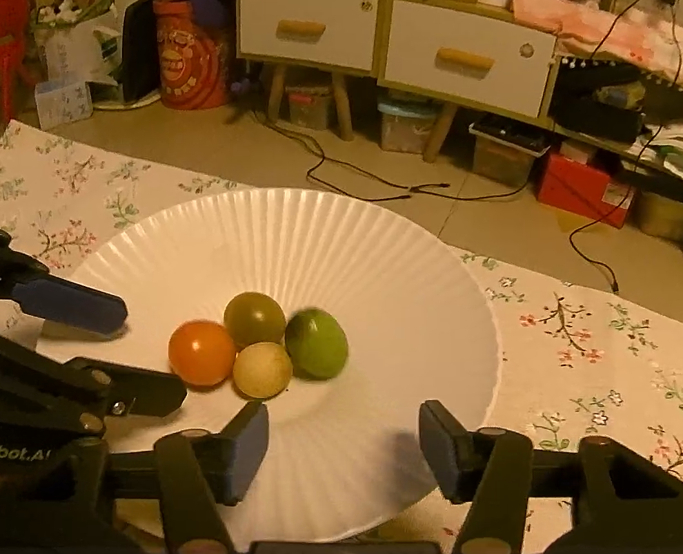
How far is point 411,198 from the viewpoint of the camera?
0.848m

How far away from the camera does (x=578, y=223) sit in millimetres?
824

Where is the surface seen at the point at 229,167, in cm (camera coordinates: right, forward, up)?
(-21.4, 88.7, 21.1)

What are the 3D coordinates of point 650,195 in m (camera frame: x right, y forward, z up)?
(0.579, 0.761, 0.161)

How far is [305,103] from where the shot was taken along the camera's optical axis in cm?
97.3

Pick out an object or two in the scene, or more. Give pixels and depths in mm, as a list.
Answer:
- worktop (638,366): 196 mm

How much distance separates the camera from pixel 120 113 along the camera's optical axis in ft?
3.536

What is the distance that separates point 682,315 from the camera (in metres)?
0.657

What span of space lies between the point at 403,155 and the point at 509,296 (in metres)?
0.772

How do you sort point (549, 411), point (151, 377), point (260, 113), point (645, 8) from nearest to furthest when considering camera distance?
point (151, 377) → point (549, 411) → point (645, 8) → point (260, 113)

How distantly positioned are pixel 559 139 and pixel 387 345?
78.4 centimetres

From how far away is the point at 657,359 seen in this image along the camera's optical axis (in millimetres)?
200

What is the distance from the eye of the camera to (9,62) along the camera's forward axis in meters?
0.920

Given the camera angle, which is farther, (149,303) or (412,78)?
(412,78)

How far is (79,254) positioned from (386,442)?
19.5 centimetres

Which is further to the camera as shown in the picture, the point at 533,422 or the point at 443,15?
the point at 443,15

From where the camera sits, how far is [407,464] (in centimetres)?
13.6

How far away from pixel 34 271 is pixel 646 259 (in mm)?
910
